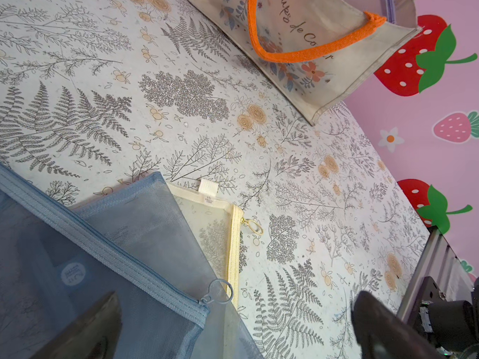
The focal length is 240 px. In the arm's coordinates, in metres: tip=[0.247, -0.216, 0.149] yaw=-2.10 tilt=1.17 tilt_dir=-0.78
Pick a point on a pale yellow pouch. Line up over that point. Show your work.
Pale yellow pouch: pixel (214, 224)
Where the gripper would land: (152, 326)
Error right in the image ~ 0.046 m
Error up in the image ~ 0.090 m
Image right, in the arm's axes = (cos(yaw), sin(yaw)) = (cos(-2.10), sin(-2.10)) = (-0.505, -0.863)
Image up, in the arm's axes = (-sin(yaw), cos(yaw)) = (0.863, -0.505)
Move = error right * image right + error up * image up = 0.046 * (-0.505, -0.863) + 0.090 * (0.863, -0.505) = (0.054, -0.085) m
Target = tip + move = (0.247, -0.216) + (0.054, -0.085) = (0.301, -0.301) m
Distance to move = sqrt(0.054**2 + (-0.085)**2) = 0.101 m
Already lined up (within 0.02 m)? 0.101 >= 0.02, so no
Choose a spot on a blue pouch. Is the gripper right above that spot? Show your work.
Blue pouch: pixel (0, 239)
Where the gripper would land: (152, 326)
Error right in the image ~ -0.118 m
Error up in the image ~ 0.045 m
Image right, in the arm's axes = (cos(yaw), sin(yaw)) = (cos(-2.10), sin(-2.10)) = (-0.505, -0.863)
Image up, in the arm's axes = (-sin(yaw), cos(yaw)) = (0.863, -0.505)
Move = error right * image right + error up * image up = -0.118 * (-0.505, -0.863) + 0.045 * (0.863, -0.505) = (0.098, 0.079) m
Target = tip + move = (0.247, -0.216) + (0.098, 0.079) = (0.345, -0.137) m
Distance to move = sqrt(0.098**2 + 0.079**2) = 0.126 m
Lined up (within 0.02 m)? 0.126 >= 0.02, so no
